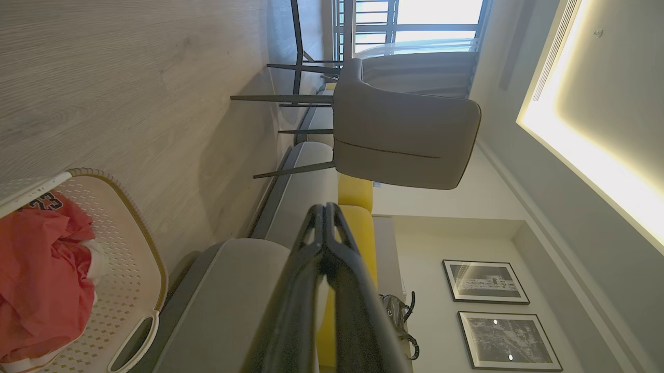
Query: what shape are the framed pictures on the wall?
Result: they're rectangular.
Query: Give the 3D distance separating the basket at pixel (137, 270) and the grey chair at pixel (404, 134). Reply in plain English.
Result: Estimated: 0.871m.
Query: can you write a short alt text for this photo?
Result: a sideways view of a living room with a grey sofa, yellow cushions, a chair and a basket of clothes, seen past a dark gripper.
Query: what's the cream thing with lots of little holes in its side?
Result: it's a laundry basket with some clothes in it.
